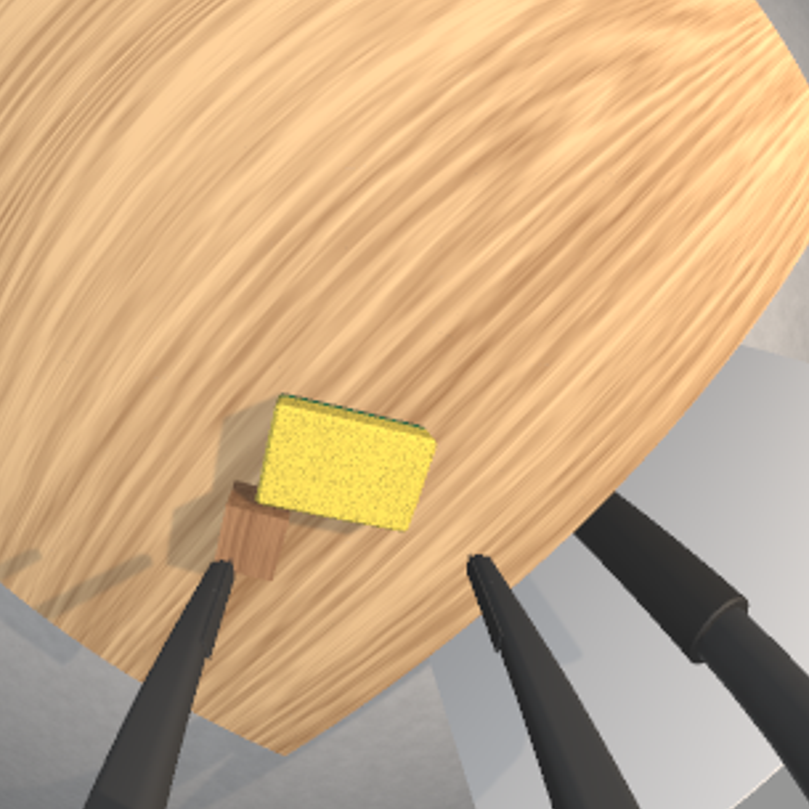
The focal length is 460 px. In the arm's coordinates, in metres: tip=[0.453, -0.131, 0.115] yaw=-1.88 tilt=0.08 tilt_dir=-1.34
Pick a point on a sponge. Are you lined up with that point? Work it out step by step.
Sponge: at (343, 462)
Going straight down, the gripper lands at: (334, 460)
Error right in the picture ≈ 0.003 m
Error up in the picture ≈ -0.001 m
Picture right, in the arm's axes = (cos(yaw), sin(yaw)) = (cos(-1.88), sin(-1.88)) = (-0.304, -0.953)
Picture up, in the arm's axes = (-sin(yaw), cos(yaw)) = (0.953, -0.304)
Move = error right · picture right + error up · picture up = 0.003 · (-0.304, -0.953) + (-0.001) · (0.953, -0.304) = (-0.002, -0.003) m
New position = tip + move = (0.453, -0.131) + (-0.002, -0.003) = (0.451, -0.134) m
Distance to move = √((-0.002)² + (-0.003)²) = 0.004 m
Lined up (within 0.02 m)? 0.004 < 0.02, so yes
